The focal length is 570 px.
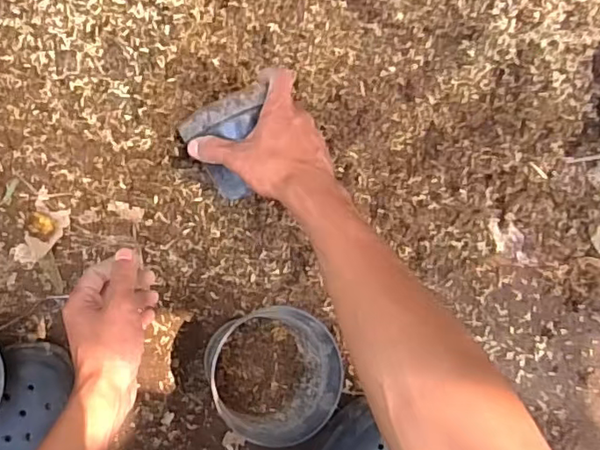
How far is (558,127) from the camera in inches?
30.16

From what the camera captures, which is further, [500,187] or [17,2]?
[500,187]

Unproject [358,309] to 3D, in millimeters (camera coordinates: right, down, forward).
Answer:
(35, 57, 394)

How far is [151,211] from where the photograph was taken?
589mm

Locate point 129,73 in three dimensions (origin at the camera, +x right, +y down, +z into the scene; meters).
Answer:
(-0.158, -0.138, 0.507)

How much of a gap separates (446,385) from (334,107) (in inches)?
15.64

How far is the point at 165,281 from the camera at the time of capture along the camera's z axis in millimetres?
601

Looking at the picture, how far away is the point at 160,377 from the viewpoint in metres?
0.601

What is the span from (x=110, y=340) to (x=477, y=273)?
46.9cm

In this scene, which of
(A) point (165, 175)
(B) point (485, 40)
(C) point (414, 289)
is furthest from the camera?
(B) point (485, 40)

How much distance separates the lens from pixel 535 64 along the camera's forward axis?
69.2 cm

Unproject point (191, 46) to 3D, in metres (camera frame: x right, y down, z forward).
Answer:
(-0.101, -0.162, 0.517)

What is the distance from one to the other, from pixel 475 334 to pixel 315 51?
1.255 feet

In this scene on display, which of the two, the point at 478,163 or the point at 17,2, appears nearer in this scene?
the point at 17,2

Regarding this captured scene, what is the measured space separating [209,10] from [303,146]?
0.151 metres

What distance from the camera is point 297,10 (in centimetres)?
57.5

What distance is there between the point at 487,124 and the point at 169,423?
492 mm

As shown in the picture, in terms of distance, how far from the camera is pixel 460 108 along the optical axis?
2.347ft

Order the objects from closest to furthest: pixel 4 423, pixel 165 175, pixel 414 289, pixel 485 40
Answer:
pixel 414 289 → pixel 4 423 → pixel 165 175 → pixel 485 40

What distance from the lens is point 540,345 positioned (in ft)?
2.499

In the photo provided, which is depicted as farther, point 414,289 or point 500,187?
point 500,187

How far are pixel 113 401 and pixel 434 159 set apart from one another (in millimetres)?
461

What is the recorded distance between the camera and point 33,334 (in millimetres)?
548
